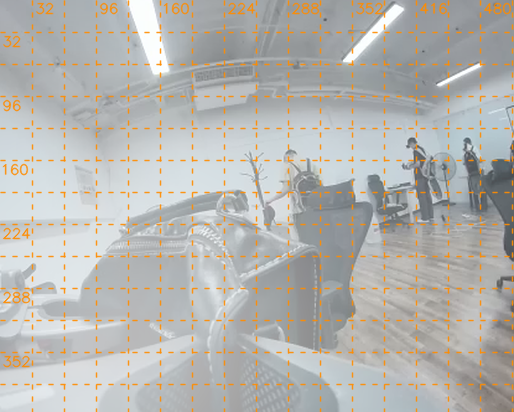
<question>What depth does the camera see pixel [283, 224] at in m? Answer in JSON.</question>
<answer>{"answer_m": 2.44}</answer>
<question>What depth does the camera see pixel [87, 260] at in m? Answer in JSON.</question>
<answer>{"answer_m": 1.64}</answer>
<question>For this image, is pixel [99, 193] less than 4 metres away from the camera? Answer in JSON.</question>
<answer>{"answer": true}</answer>
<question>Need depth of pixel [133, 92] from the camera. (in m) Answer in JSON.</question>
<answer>{"answer_m": 2.19}</answer>
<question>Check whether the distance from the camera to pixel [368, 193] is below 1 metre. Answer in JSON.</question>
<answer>{"answer": false}</answer>
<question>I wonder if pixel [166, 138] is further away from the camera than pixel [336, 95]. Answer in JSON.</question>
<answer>{"answer": false}</answer>
